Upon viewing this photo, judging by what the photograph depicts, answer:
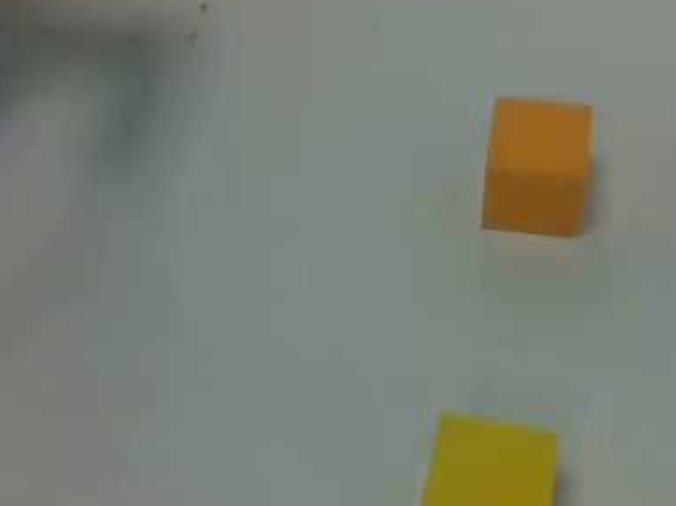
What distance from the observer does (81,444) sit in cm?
41.1

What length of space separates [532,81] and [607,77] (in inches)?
1.45

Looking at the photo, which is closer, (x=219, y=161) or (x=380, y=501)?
(x=380, y=501)

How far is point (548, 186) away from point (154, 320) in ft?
0.555

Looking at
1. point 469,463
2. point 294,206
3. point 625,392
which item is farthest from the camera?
point 294,206

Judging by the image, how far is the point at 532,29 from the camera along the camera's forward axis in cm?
56.0

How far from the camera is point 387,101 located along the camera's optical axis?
52.9 cm

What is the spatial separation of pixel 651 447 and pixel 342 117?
0.217 meters

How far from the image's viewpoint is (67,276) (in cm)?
46.4

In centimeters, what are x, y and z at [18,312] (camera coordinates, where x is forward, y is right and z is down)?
(45.2, -13.0, 2.4)

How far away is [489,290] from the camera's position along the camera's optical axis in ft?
1.478

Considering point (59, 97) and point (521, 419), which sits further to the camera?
point (59, 97)

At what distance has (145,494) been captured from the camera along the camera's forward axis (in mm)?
396

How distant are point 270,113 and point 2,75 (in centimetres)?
13.3

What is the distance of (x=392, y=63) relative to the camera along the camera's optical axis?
0.546 meters

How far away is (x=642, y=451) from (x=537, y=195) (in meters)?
0.113

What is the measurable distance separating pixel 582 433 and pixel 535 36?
23.4cm

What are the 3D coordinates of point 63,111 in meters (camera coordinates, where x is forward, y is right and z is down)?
(0.529, -0.130, -0.067)

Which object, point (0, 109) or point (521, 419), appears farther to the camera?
point (0, 109)

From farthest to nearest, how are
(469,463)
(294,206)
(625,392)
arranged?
(294,206)
(625,392)
(469,463)

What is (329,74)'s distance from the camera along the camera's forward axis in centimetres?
54.2

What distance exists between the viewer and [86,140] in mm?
516

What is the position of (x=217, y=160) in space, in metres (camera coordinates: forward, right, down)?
(0.506, -0.055, -0.043)
